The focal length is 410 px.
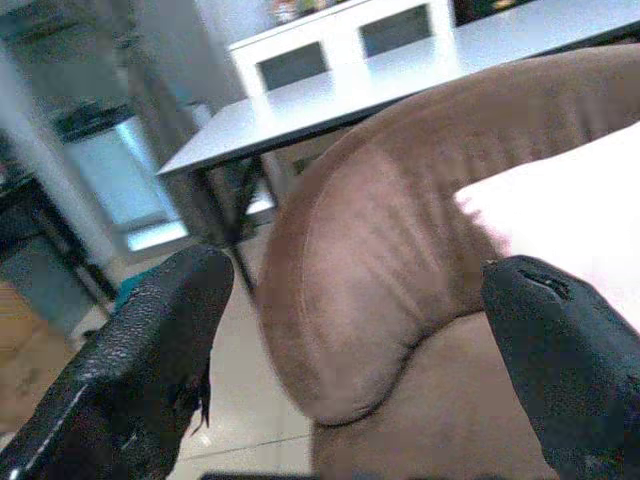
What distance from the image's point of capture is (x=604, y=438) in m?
0.062

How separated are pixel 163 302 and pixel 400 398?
0.613 meters

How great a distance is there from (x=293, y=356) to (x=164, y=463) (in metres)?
0.463

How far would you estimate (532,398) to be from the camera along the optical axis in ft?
0.271

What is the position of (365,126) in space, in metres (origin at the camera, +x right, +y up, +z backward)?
(0.071, 0.199, -0.714)

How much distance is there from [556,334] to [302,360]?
48.1 centimetres

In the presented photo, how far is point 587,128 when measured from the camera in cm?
61.3

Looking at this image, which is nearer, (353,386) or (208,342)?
(208,342)

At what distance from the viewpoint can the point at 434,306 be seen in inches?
27.01

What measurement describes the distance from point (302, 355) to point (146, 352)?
482 millimetres

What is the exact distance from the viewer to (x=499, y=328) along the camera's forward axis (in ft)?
0.309

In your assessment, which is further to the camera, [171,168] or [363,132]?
[171,168]

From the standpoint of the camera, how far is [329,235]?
59.0 cm

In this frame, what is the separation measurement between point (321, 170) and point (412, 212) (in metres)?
0.162

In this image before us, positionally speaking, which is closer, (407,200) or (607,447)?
(607,447)

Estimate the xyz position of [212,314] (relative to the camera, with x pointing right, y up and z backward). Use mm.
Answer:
(-24, -16, -88)

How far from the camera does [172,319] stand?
68 mm

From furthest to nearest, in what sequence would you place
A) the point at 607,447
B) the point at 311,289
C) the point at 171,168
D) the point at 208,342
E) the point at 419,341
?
1. the point at 171,168
2. the point at 419,341
3. the point at 311,289
4. the point at 208,342
5. the point at 607,447

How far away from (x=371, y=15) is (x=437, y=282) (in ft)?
3.240

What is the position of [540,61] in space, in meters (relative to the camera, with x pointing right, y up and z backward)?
(0.350, 0.291, -0.660)

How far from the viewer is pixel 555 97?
62.8cm

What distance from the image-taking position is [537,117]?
63.4 cm

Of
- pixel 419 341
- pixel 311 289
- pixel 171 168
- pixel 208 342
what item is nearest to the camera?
pixel 208 342
